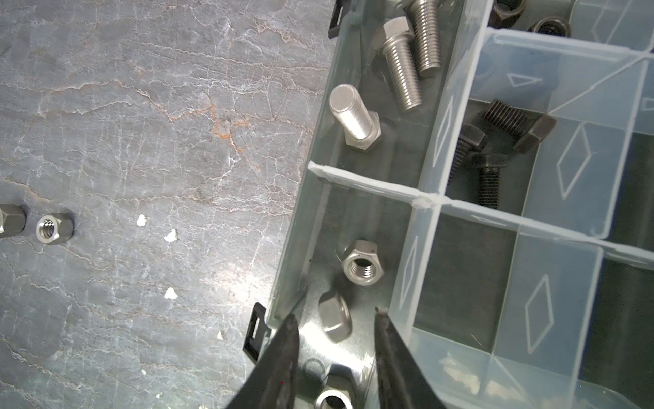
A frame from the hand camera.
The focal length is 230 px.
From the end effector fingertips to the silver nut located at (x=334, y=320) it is 6.0cm.
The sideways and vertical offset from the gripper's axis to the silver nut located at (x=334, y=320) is 0.1cm to the right and 4.6cm down.
